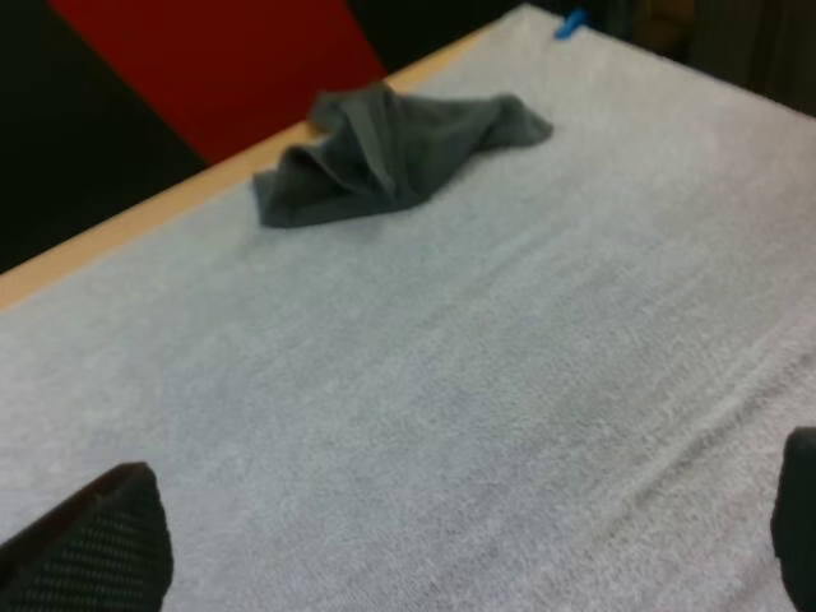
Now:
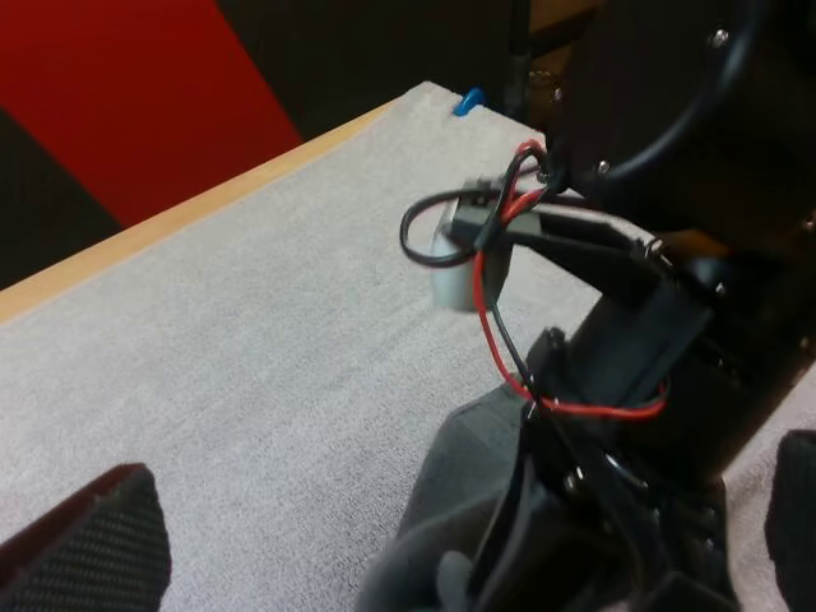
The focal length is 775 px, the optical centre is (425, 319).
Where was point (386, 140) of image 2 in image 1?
[482, 68]
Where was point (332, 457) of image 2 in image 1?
[426, 398]
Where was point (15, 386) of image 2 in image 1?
[108, 323]
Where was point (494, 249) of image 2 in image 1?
moved
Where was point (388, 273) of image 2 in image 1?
[484, 207]
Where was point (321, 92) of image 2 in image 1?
[412, 27]
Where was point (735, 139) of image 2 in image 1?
out of view
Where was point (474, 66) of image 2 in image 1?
out of view
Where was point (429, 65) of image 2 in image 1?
out of view
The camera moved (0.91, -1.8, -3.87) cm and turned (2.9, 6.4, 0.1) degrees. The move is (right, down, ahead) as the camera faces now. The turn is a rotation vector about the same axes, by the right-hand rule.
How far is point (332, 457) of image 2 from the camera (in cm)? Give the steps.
Match in image 1: (426, 398)
Lens distortion: small
With the camera's turn undone = (426, 398) rotated by (-2.9, -6.4, -0.1) degrees = (339, 439)
Disparity in y = 439 − 457 = -18 px
Pixels from centre = 439 − 319 = 120 px
Depth = (focal length × move down − pixels from centre × move ahead) / disparity = (775 × (-1.8) − 120 × (-3.87)) / (-18) = (-1395 − (-464.4)) / (-18) = -930.6 / (-18) = 51.7 cm
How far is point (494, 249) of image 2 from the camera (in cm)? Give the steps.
Match in image 1: it moved, so can't triangulate
Depth by eye ≈ 21.4 cm
